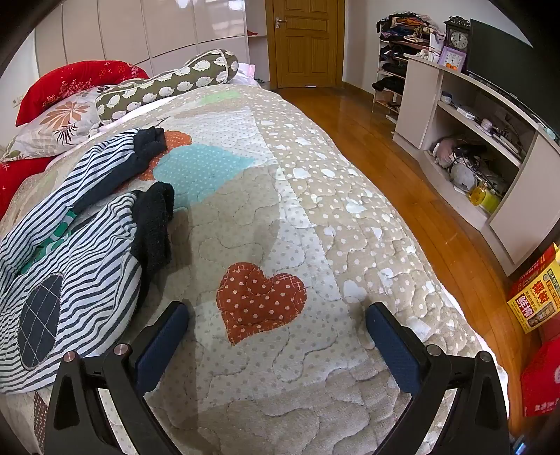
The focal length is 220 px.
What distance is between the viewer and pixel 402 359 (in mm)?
63

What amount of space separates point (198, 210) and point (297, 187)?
73mm

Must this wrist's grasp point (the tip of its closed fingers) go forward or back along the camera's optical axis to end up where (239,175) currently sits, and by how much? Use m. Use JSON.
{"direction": "forward", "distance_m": 0.031}

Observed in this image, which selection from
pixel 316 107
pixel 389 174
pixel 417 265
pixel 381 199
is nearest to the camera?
pixel 417 265

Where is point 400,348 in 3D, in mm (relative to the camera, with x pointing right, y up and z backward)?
(49, -42, -66)

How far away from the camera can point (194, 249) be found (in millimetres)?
125

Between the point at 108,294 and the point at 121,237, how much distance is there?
3.6 cm

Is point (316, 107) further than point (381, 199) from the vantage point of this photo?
Yes

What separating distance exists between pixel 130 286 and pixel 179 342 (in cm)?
3.7

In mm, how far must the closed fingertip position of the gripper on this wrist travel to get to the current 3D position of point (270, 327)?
34

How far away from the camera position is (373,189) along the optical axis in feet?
0.577

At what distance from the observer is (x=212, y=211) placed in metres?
0.141

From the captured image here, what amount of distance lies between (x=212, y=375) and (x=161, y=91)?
0.603m

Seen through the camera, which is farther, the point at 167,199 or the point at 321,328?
the point at 167,199

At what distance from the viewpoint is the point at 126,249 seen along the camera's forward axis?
0.103m

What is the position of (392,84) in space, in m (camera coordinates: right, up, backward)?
(0.982, 1.323, -1.261)

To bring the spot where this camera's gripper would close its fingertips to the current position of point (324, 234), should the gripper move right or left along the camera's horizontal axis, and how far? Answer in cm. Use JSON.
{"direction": "right", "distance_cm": 2.8}

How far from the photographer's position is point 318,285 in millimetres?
109

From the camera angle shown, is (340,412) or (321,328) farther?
(321,328)

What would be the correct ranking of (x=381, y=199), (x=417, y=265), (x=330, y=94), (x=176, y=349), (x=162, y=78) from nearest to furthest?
1. (x=176, y=349)
2. (x=417, y=265)
3. (x=381, y=199)
4. (x=162, y=78)
5. (x=330, y=94)

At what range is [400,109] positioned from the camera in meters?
1.048

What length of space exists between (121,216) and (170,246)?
4.1 cm

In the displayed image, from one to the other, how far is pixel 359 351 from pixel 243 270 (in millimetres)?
73

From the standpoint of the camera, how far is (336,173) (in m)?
0.175

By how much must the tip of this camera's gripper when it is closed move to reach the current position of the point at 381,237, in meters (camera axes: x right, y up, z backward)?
(0.070, 0.039, -0.004)

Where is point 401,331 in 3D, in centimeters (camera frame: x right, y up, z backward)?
(5.2, -3.8, -7.3)

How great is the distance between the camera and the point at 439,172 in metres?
0.906
